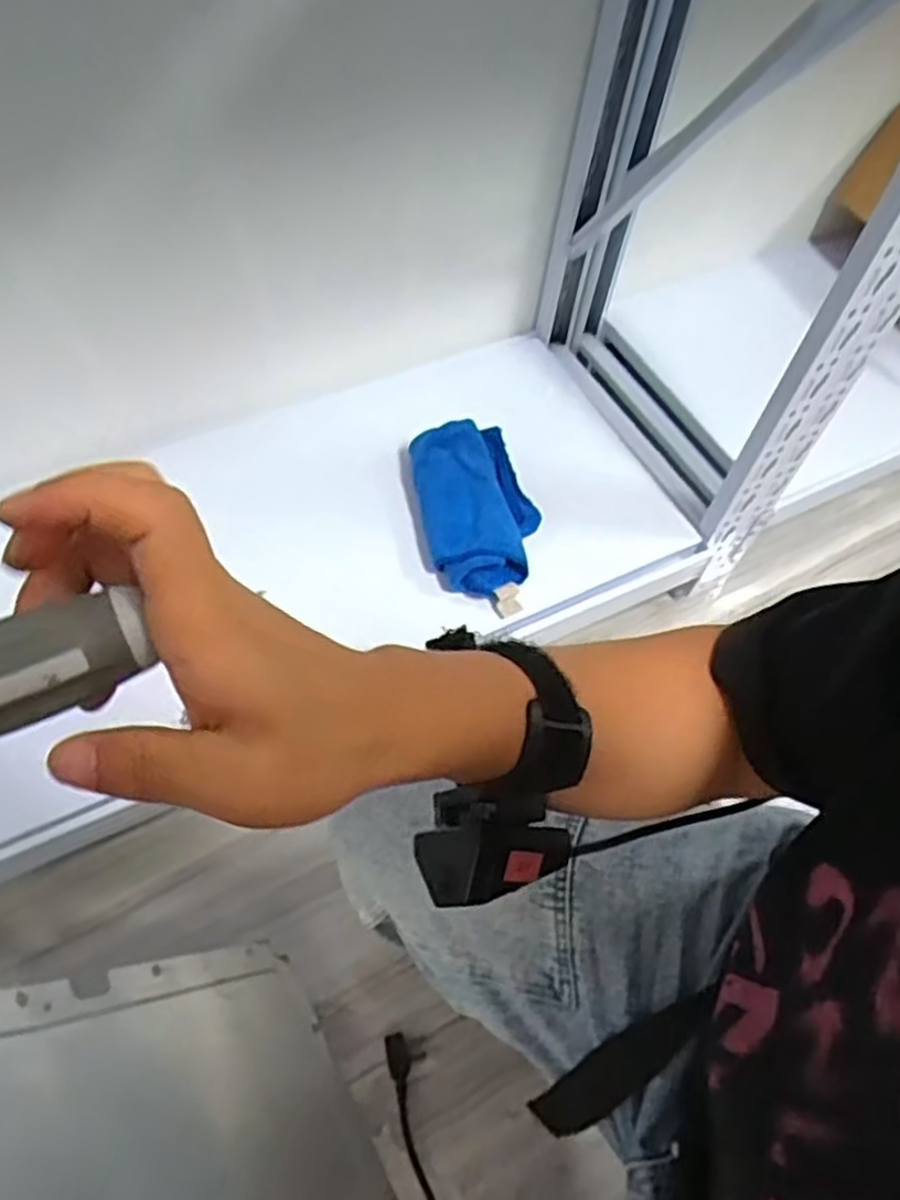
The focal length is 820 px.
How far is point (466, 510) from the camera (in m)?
0.885
